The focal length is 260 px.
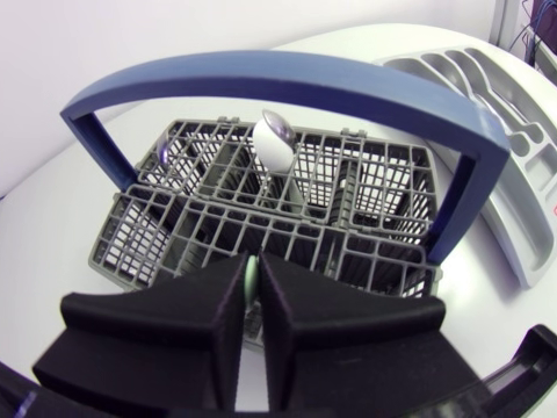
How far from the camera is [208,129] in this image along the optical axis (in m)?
0.206

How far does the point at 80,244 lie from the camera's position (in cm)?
30.9

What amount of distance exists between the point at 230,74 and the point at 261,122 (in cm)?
9.1

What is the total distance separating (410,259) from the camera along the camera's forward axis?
5.14 inches

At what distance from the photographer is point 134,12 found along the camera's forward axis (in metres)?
0.319

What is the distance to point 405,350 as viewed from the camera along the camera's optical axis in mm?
43

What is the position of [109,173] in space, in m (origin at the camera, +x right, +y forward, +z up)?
(-0.123, 0.163, 0.024)

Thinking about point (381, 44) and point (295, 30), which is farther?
point (295, 30)

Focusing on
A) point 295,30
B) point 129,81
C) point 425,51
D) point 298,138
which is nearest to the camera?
point 129,81

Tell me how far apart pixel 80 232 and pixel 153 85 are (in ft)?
1.201

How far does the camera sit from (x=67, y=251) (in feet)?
1.002

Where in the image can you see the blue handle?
[275,80]

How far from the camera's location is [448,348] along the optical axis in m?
0.041

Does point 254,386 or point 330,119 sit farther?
point 330,119

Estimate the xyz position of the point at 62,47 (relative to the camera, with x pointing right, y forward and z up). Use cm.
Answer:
(-39.5, 29.0, 29.5)

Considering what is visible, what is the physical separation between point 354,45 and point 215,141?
441 millimetres

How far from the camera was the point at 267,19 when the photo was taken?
0.445m

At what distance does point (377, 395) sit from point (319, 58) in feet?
0.257

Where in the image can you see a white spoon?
(274, 137)
